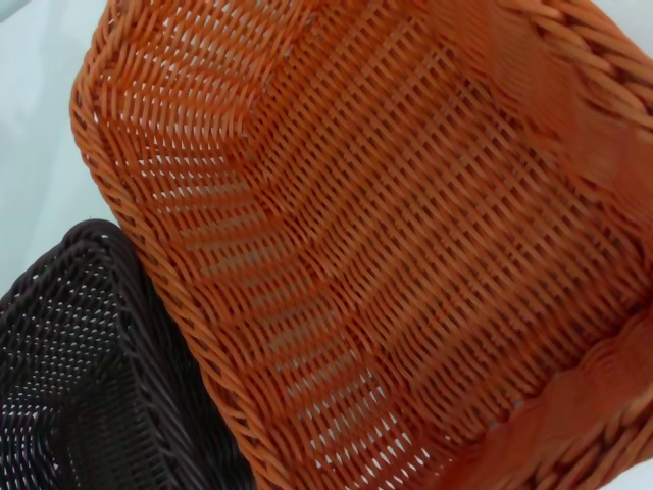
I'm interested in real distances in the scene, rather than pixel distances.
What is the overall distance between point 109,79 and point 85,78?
0.039 feet

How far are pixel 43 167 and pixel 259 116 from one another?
0.230 m

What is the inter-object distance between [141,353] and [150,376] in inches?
0.49

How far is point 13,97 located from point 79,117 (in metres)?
0.267

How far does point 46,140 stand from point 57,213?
65mm

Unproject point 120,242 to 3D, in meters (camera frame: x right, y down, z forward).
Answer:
(-0.103, -0.002, 0.300)

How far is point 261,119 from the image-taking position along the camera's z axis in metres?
0.384

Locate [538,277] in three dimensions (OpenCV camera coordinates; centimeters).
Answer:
(9.6, 1.4, 29.1)

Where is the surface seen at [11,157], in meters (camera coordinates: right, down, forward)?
(-0.278, -0.077, 0.540)

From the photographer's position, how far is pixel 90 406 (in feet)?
1.619

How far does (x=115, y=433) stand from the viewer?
48.8 cm

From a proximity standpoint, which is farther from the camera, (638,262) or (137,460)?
(137,460)

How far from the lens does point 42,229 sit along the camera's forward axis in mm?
506

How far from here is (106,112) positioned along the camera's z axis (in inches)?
12.86

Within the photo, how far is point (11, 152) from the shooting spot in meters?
0.541

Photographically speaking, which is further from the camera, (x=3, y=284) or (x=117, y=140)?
(x=3, y=284)

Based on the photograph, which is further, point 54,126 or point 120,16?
point 54,126

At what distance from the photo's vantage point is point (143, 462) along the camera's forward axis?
469 millimetres

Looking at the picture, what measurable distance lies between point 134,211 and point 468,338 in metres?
0.175

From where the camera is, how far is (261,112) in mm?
385

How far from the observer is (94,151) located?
0.318 m
